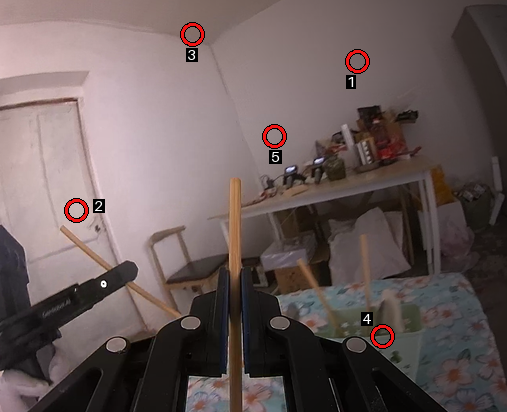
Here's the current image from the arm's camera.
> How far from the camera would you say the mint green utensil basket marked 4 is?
~21cm
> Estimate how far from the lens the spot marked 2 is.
~138cm
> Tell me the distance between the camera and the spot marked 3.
~227cm
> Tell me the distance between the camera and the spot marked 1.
~179cm
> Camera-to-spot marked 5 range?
~246cm
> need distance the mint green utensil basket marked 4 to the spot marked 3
~309cm
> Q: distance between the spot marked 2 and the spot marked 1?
~260cm
